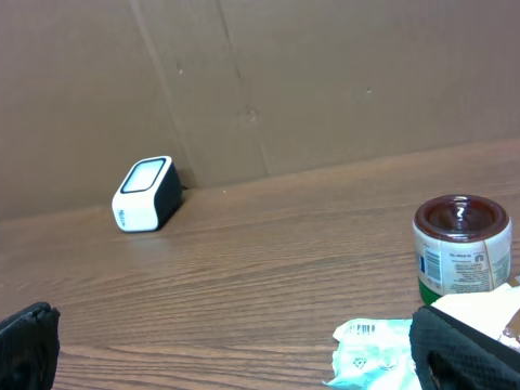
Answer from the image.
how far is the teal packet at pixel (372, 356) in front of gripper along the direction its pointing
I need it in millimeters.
103 mm
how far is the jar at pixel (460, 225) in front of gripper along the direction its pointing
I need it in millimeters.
161 mm
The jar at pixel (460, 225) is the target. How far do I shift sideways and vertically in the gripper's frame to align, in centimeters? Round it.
Right 17 cm / down 6 cm
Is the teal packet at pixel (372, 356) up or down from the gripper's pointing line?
Down
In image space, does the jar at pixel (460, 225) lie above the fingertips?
Yes
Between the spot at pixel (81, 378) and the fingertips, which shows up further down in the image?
The spot at pixel (81, 378)
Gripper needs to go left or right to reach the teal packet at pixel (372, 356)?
Right
